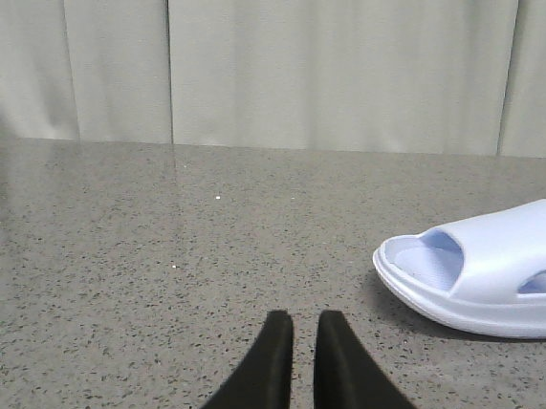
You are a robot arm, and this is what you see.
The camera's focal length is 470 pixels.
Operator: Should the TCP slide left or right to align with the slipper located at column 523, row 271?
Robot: right
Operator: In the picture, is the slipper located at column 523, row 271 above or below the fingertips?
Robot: above
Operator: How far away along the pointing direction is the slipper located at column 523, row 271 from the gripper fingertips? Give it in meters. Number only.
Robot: 0.134
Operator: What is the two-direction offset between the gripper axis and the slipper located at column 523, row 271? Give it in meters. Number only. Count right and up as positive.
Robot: (0.122, -0.051)
